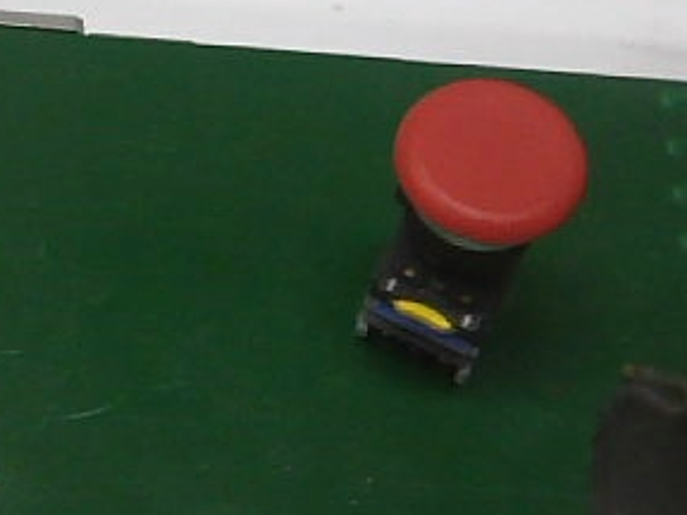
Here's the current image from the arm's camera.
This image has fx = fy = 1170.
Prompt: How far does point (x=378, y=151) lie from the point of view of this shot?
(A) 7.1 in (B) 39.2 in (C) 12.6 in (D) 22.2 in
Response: (C)

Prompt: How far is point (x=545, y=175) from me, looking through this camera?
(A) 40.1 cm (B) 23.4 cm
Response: (B)

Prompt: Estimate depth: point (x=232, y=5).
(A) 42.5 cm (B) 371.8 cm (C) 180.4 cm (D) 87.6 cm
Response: (A)

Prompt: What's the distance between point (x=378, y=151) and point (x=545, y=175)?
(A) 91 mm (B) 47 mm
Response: (A)

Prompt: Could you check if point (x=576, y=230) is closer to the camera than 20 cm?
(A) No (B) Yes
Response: (A)

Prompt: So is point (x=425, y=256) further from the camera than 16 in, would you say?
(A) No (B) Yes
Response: (A)

